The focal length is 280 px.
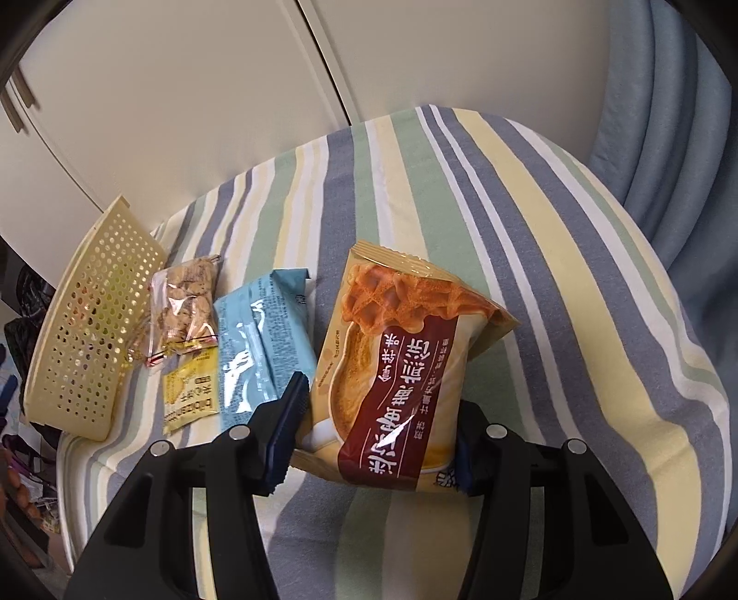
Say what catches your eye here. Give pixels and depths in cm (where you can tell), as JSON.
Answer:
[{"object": "waffle snack bag", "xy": [397, 369], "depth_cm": 9.1}, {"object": "clear cookie bag", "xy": [187, 305]}, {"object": "yellow packet", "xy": [192, 393], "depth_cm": 17.4}, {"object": "light blue pack", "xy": [258, 342], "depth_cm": 15.3}]

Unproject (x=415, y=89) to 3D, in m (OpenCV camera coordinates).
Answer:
(0.057, -0.257, 0.264)

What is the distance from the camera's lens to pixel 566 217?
0.542ft

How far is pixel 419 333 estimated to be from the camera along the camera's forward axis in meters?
0.094

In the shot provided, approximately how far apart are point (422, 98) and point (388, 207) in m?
0.188

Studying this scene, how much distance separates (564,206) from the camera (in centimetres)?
17.0

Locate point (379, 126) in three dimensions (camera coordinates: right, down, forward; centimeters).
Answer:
(1.4, -20.9, 28.5)

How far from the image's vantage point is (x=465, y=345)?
0.088m

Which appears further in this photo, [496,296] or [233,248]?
[233,248]

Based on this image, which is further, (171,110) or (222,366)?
(171,110)

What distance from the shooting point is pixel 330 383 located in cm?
10.0

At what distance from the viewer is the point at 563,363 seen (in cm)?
12.3

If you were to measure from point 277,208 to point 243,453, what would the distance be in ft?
0.807

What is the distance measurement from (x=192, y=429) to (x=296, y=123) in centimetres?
34.2

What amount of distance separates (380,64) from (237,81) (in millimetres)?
165

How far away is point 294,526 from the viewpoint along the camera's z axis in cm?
8.9

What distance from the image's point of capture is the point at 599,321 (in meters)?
0.125
